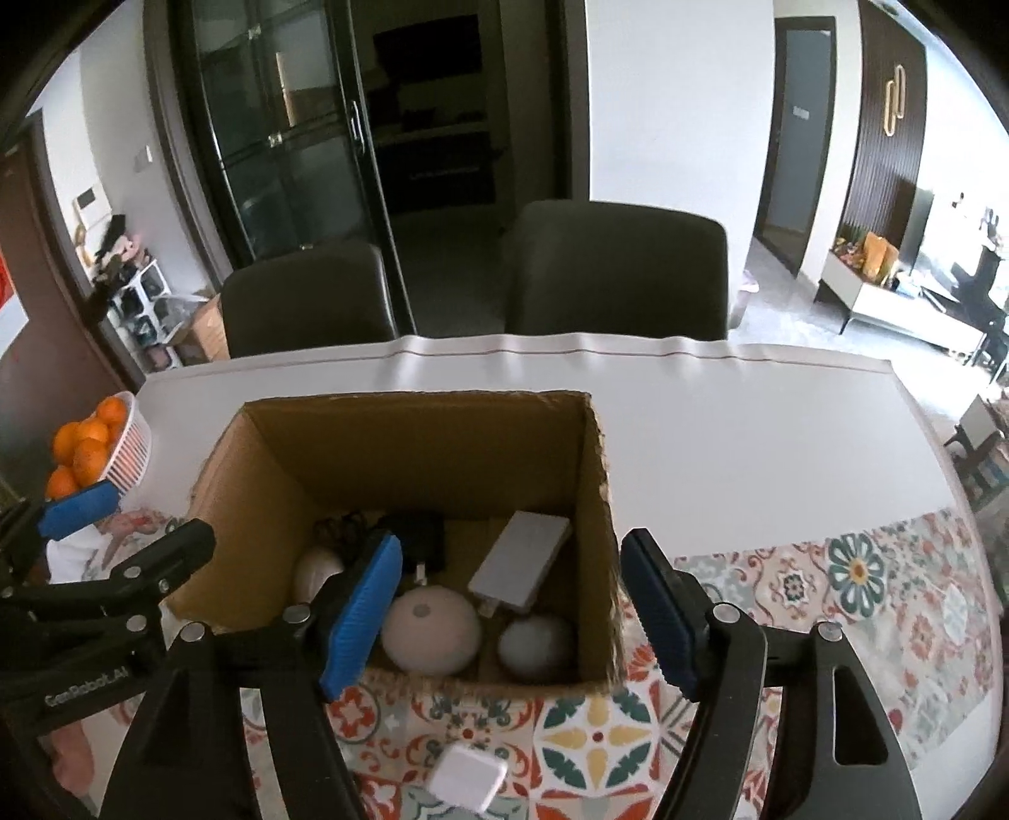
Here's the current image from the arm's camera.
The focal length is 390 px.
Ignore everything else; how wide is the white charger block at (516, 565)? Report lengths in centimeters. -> Approximately 4.4 centimeters
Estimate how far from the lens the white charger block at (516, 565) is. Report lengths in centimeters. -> Approximately 26.5 centimeters
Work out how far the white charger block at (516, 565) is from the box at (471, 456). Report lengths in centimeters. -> Approximately 8.5 centimeters
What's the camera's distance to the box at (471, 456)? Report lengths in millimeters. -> Approximately 250 millimeters
